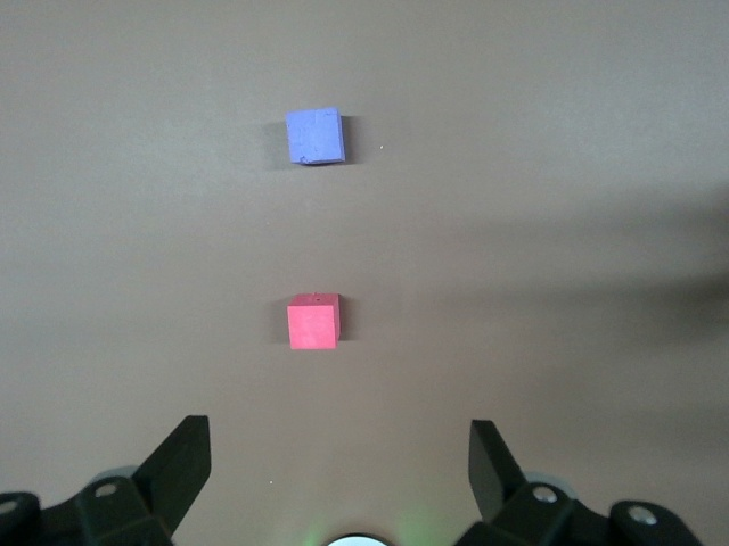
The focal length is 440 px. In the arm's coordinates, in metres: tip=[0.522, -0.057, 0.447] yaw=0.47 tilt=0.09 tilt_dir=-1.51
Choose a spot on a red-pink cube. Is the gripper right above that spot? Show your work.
Red-pink cube: at (312, 312)
Spot straight below the gripper: (372, 266)
Error right in the picture ≈ -0.077 m
Error up in the picture ≈ -0.050 m
Picture right, in the arm's axes = (cos(yaw), sin(yaw)) = (cos(0.47), sin(0.47)) = (0.892, 0.453)
Picture up, in the arm's axes = (-sin(yaw), cos(yaw)) = (-0.453, 0.892)
Move = error right × picture right + error up × picture up = -0.077 × (0.892, 0.453) + (-0.050) × (-0.453, 0.892) = (-0.046, -0.079) m
Goal = tip + move = (0.522, -0.057) + (-0.046, -0.079) = (0.476, -0.136) m
Distance to move = √((-0.046)² + (-0.079)²) = 0.091 m
Lined up (within 0.02 m)? 0.091 ≥ 0.02, so no
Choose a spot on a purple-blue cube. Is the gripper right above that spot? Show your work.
Purple-blue cube: at (314, 130)
Spot straight below the gripper: (372, 266)
Error right in the picture ≈ -0.064 m
Error up in the picture ≈ 0.175 m
Picture right, in the arm's axes = (cos(yaw), sin(yaw)) = (cos(0.47), sin(0.47)) = (0.892, 0.453)
Picture up, in the arm's axes = (-sin(yaw), cos(yaw)) = (-0.453, 0.892)
Move = error right × picture right + error up × picture up = -0.064 × (0.892, 0.453) + 0.175 × (-0.453, 0.892) = (-0.136, 0.127) m
Goal = tip + move = (0.522, -0.057) + (-0.136, 0.127) = (0.386, 0.070) m
Distance to move = √((-0.136)² + 0.127²) = 0.186 m
Lined up (within 0.02 m)? 0.186 ≥ 0.02, so no
